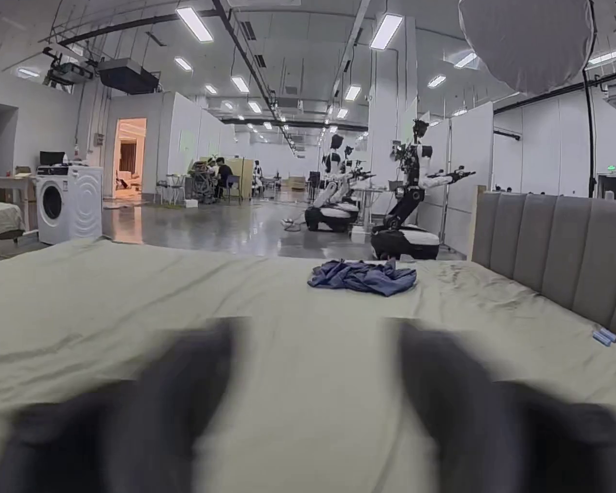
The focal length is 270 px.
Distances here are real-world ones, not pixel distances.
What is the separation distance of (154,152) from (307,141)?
4.47 meters

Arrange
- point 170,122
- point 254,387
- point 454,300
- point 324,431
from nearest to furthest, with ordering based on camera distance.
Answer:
point 324,431
point 254,387
point 454,300
point 170,122

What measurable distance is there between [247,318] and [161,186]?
7008 mm

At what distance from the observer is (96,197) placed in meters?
2.48

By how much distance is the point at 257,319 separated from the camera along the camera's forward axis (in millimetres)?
632

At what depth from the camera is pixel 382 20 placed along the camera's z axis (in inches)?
125.30

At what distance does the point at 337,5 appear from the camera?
4.72 meters

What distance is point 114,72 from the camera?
186.18 inches

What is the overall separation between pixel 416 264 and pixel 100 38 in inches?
353.57

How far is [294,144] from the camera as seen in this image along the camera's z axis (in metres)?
7.77

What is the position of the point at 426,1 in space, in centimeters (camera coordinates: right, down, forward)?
(265.6, -530.8, 400.6)

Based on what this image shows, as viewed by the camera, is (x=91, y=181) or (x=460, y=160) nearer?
(x=91, y=181)

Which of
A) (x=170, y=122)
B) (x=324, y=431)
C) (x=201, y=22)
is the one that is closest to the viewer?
(x=324, y=431)

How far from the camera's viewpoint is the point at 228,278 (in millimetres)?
873

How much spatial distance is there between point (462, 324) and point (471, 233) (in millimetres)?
766

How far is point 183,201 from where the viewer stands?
6227 mm

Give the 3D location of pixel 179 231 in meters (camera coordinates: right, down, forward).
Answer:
(-1.901, -0.179, 3.787)

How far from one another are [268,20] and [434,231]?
6.63 meters

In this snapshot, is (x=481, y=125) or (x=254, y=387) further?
(x=481, y=125)

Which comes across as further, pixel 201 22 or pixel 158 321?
pixel 201 22

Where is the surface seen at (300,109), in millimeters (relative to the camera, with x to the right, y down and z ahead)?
(-269, -4300, 7919)

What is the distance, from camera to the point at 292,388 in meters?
0.41

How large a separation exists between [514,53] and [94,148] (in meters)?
8.86
